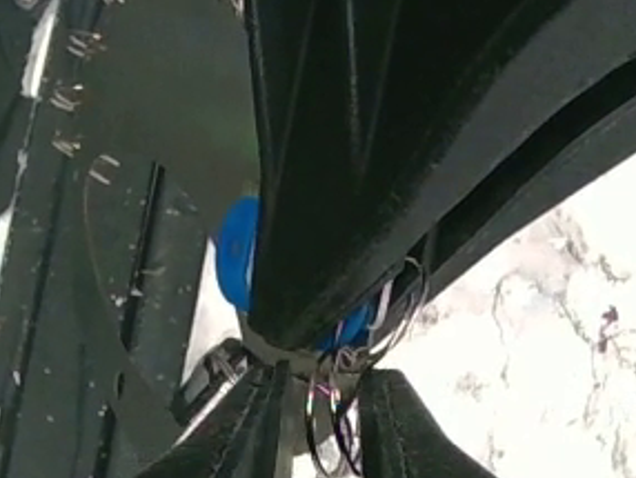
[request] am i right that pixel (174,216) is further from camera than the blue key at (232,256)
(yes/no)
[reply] yes
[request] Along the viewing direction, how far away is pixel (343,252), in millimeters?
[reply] approximately 132 mm
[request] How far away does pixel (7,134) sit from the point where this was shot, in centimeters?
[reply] approximately 42.4 cm
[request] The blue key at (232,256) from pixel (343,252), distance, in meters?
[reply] approximately 0.046 m
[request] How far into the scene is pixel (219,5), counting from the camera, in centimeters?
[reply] approximately 20.6 cm
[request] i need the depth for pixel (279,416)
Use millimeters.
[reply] approximately 138 mm
